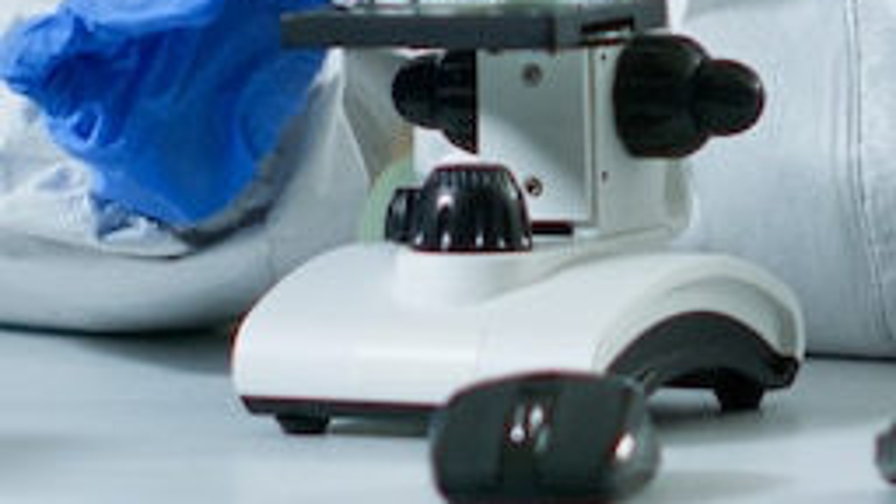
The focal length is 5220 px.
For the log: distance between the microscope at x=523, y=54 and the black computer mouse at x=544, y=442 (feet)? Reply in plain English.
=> The direct distance between the microscope at x=523, y=54 and the black computer mouse at x=544, y=442 works out to 0.7 ft.
